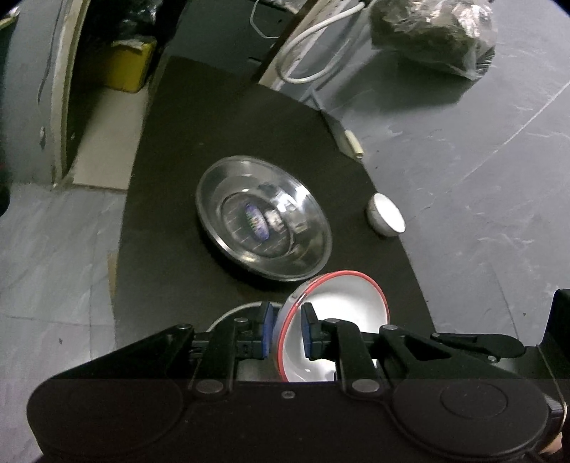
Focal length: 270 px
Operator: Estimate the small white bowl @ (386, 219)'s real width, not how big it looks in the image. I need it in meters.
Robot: 0.081 meters
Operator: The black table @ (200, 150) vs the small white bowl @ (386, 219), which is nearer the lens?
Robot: The black table
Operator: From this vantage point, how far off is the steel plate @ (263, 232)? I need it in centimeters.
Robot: 29.6 centimeters
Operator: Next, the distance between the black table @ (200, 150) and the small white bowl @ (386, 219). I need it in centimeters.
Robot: 32.3 centimeters
